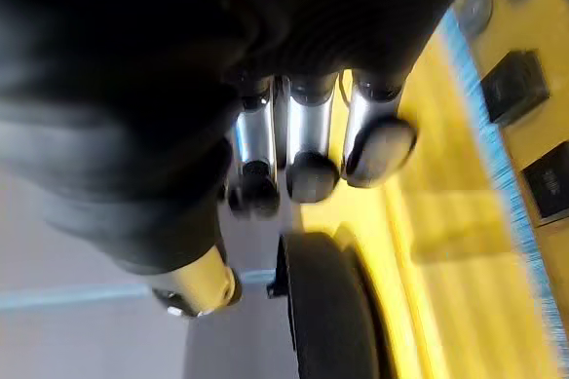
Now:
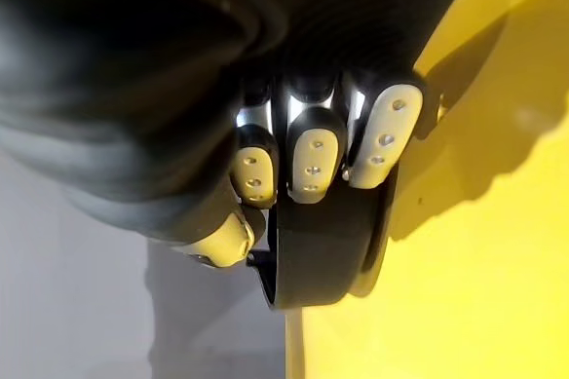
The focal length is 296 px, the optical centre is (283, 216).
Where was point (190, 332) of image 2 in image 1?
out of view
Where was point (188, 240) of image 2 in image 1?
on the gripper
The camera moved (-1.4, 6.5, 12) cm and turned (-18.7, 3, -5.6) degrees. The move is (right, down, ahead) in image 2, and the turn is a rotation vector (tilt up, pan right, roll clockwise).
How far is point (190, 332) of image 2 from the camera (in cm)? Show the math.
Match in image 1: out of view, so can't triangulate
Depth by eye ≈ 72.5 cm
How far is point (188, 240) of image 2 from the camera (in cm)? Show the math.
Match in image 1: it moves with the camera, so can't triangulate
Depth by eye ≈ 9.7 cm
